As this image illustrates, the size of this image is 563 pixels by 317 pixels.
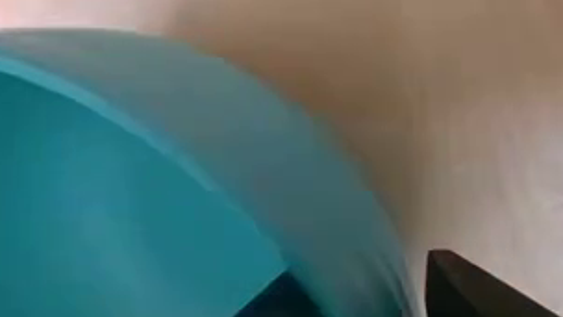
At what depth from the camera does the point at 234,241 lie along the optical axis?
0.177 metres

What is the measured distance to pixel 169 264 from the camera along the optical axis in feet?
0.609

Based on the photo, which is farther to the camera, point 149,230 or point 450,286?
point 149,230

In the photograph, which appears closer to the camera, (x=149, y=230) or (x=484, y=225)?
(x=484, y=225)

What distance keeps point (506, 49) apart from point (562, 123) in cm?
2.0

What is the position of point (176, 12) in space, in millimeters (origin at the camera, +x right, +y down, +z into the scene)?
(-27, -38, 159)

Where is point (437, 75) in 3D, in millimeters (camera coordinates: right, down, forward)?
(36, -19, 134)

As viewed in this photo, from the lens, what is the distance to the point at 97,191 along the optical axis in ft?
0.590

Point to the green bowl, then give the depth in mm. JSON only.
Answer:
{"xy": [54, 223], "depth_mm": 179}

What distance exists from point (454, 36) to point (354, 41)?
0.077ft

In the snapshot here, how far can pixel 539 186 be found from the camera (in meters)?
0.134

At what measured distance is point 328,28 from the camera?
0.142 metres

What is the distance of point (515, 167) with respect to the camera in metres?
0.134

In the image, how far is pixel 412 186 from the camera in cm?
14.9

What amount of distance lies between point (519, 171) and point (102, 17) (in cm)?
11.9

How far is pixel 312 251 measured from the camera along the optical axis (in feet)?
0.290

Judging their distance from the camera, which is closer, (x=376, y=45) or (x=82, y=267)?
(x=376, y=45)

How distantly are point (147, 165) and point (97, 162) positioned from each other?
0.014 metres
